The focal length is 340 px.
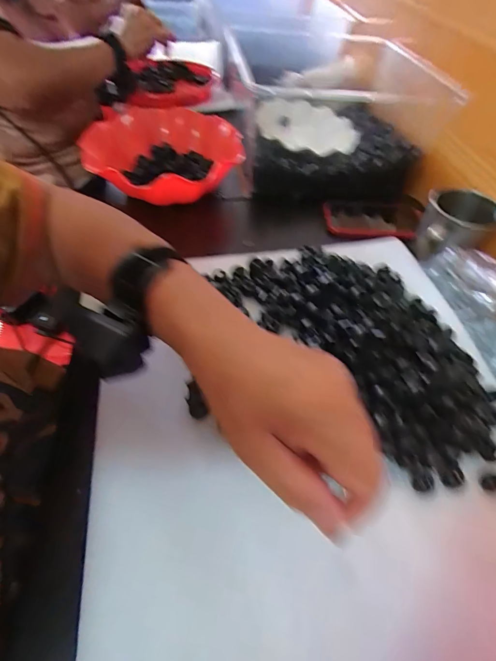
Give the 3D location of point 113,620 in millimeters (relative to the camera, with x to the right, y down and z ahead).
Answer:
(-91, 197, 228)

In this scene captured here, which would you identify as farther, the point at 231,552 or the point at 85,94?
the point at 85,94

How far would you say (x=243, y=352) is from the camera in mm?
179

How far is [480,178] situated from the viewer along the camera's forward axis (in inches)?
17.57

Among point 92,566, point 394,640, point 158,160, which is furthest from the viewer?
point 158,160

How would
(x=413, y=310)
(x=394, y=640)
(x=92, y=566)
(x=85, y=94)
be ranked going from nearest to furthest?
(x=394, y=640) < (x=92, y=566) < (x=413, y=310) < (x=85, y=94)

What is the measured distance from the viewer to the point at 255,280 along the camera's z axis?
0.39 m

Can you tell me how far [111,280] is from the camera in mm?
236

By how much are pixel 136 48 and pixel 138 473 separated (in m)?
0.83

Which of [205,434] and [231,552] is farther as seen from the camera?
[205,434]

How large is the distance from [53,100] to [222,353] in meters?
0.70

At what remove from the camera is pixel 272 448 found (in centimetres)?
16.6

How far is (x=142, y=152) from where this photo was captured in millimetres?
535

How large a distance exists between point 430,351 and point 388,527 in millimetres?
152

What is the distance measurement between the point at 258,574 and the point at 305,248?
33.4cm

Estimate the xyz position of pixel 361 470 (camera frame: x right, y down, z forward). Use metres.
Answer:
(0.052, 0.064, 0.154)

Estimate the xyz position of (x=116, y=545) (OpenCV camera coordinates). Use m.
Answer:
(-0.099, 0.162, 0.253)

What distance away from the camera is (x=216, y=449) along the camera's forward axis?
29.2 centimetres

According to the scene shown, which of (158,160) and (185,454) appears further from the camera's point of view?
(158,160)

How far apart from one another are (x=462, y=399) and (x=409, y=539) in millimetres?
123

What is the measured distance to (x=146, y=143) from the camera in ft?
1.79

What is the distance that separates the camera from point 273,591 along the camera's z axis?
0.795 ft

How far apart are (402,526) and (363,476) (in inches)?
5.63
